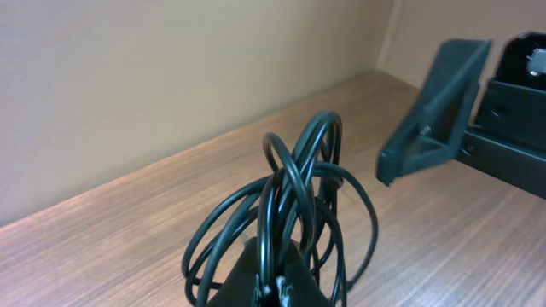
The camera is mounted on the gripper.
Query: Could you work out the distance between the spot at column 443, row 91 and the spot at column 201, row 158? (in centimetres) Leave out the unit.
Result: 56
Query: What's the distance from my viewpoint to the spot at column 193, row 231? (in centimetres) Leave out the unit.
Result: 50
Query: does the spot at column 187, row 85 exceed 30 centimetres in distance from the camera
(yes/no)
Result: yes
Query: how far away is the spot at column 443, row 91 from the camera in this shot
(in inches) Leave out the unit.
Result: 5
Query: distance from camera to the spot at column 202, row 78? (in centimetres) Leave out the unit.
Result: 59
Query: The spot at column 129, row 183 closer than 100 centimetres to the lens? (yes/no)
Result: yes
